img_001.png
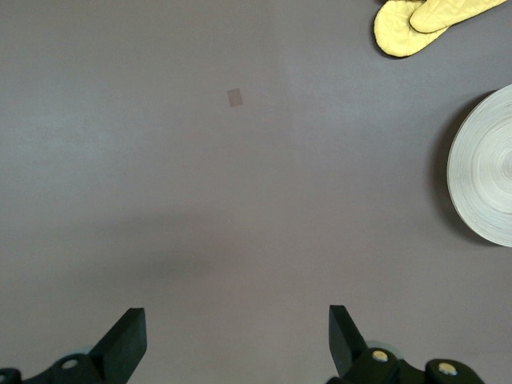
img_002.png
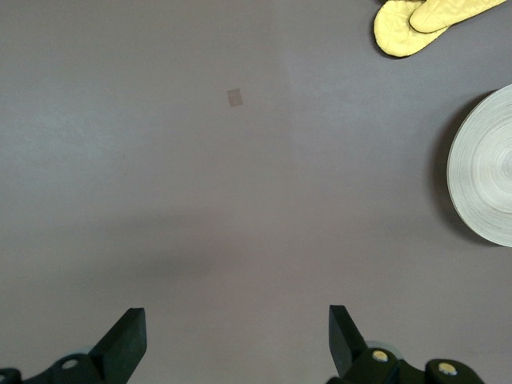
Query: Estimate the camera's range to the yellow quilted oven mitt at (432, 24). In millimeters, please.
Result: 523 mm
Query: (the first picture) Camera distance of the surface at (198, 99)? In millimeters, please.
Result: 567 mm
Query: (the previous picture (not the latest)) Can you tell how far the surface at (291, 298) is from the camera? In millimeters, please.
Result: 619 mm
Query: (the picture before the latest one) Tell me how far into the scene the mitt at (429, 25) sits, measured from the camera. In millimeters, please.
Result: 524 mm
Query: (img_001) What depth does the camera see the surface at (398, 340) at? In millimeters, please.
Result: 631 mm
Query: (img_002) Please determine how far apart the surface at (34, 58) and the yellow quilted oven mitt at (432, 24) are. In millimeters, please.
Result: 708 mm
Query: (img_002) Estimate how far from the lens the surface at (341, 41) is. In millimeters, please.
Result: 550 mm
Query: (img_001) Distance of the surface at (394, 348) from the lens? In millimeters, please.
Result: 631 mm
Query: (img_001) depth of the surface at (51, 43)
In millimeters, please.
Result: 557 mm
